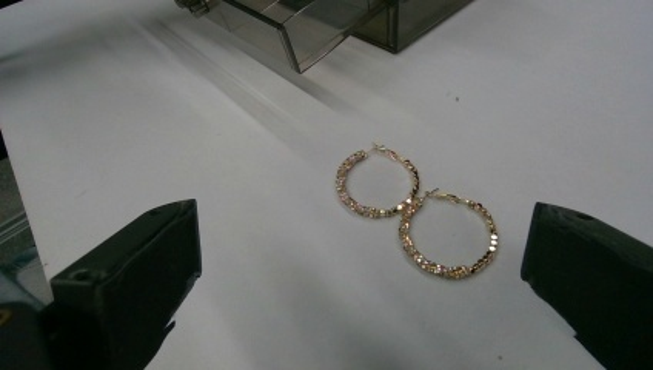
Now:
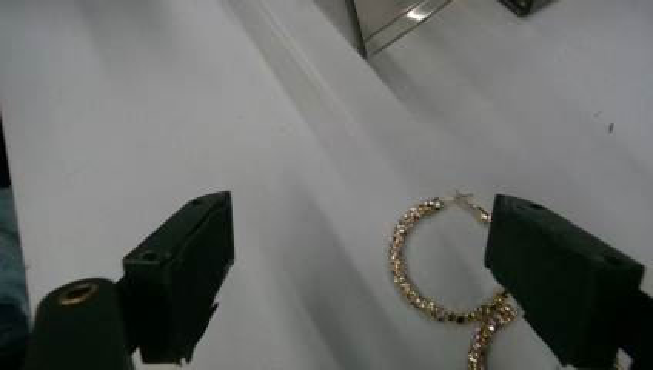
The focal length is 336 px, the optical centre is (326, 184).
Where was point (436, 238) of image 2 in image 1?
[366, 174]
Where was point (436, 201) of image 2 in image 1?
[362, 152]
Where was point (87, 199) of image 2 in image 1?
[96, 208]
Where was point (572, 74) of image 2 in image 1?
[430, 77]
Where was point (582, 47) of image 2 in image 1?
[433, 63]
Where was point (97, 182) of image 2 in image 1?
[104, 195]
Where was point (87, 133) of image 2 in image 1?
[92, 166]
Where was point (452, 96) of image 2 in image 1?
[361, 99]
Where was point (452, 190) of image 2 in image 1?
[370, 142]
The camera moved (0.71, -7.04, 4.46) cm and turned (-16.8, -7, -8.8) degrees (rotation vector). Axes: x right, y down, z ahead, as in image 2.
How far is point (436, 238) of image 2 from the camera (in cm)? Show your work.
Same point in image 1: (366, 174)
Lens distortion: small
With the camera's turn undone = (366, 174) rotated by (16.8, 7, 8.8) degrees = (421, 81)
Disparity in y = 81 - 238 = -157 px
Pixels from centre = 81 - 184 = -103 px
Depth = (focal length * move down - pixels from centre * move ahead) / disparity = (336 * (-7.04) - (-103) * 4.46) / (-157) = (-2365.44 - (-459.38)) / (-157) = -1906.06 / (-157) = 12.1 cm
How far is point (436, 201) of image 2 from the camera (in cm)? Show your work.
Same point in image 1: (362, 152)
Lens distortion: small
With the camera's turn undone = (362, 152) rotated by (16.8, 7, 8.8) degrees = (422, 55)
Disparity in y = 55 - 201 = -146 px
Pixels from centre = 55 - 184 = -129 px
Depth = (focal length * move down - pixels from centre * move ahead) / disparity = (336 * (-7.04) - (-129) * 4.46) / (-146) = (-2365.44 - (-575.34)) / (-146) = -1790.1 / (-146) = 12.3 cm
